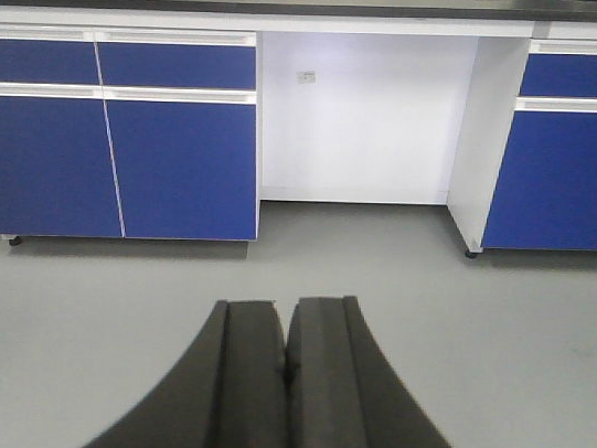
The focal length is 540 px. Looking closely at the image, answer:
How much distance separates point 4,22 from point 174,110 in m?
0.435

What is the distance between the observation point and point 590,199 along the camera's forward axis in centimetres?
153.3

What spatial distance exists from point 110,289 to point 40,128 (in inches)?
18.43

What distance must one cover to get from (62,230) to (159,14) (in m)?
0.697

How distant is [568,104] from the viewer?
1.385 metres

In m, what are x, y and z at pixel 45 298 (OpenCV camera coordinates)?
(-0.675, 0.199, 1.455)

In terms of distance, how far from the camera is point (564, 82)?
53.31 inches

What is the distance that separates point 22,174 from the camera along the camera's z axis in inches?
57.95

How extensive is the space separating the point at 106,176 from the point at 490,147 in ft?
3.500

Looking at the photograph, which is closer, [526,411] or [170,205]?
[526,411]

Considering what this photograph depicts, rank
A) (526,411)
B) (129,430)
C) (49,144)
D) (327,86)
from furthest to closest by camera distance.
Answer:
(327,86)
(49,144)
(526,411)
(129,430)

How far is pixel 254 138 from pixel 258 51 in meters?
0.223

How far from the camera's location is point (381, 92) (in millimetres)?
1715

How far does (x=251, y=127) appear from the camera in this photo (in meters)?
1.415

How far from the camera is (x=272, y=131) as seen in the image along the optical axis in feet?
5.843

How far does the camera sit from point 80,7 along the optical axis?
1.227 meters

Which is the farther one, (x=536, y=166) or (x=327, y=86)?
(x=327, y=86)

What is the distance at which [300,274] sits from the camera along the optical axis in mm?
1600

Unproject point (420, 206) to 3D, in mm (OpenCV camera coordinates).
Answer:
(437, -61, 1960)

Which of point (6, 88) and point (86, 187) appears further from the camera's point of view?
point (86, 187)

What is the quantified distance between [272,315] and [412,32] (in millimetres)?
1281

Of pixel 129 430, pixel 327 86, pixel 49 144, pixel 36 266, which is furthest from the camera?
pixel 327 86

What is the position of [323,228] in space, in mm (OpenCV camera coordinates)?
(85, 17, 1813)
